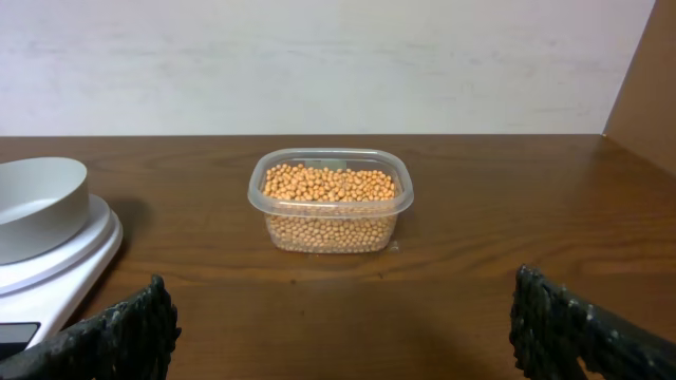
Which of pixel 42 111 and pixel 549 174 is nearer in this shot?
pixel 549 174

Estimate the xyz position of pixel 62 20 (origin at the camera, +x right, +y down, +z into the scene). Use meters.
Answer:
(-0.391, -0.242, 0.488)

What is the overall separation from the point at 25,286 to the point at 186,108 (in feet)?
1.200

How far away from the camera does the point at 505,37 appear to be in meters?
0.544

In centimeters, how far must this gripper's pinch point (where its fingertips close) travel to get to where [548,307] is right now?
5.2

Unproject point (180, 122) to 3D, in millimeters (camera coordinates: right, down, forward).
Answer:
(-262, -111, 578)

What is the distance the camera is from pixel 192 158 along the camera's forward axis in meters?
0.520

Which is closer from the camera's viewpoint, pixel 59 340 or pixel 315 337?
pixel 59 340

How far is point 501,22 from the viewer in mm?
532

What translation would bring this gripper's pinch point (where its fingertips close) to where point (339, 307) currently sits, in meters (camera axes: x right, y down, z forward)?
(0.004, 0.068, 0.199)

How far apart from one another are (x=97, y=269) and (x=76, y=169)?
9.9 cm

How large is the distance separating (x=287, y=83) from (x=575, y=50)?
1.569 ft

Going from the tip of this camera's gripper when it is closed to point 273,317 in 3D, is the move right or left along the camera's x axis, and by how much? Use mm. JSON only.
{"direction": "left", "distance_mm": 51}

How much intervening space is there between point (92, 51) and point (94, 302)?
0.407m

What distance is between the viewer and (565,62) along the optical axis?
0.572 meters

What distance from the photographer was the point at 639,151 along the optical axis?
22.54 inches

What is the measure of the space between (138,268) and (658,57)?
2.575 feet

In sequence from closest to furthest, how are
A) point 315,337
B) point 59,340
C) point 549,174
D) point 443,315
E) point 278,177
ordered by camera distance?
point 59,340, point 315,337, point 443,315, point 278,177, point 549,174

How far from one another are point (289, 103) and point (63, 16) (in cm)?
34.1

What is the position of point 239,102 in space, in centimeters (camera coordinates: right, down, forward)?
(-15.8, -14.2, 56.6)

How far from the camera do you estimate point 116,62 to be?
522 millimetres

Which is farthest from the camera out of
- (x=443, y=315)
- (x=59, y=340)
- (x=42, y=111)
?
(x=42, y=111)

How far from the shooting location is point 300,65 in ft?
1.783

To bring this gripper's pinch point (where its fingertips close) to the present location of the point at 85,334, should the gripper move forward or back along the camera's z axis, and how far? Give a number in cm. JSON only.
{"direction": "back", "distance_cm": 2.6}

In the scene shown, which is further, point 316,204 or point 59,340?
point 316,204

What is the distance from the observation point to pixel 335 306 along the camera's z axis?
0.968 feet

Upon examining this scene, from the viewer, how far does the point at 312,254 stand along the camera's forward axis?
348mm
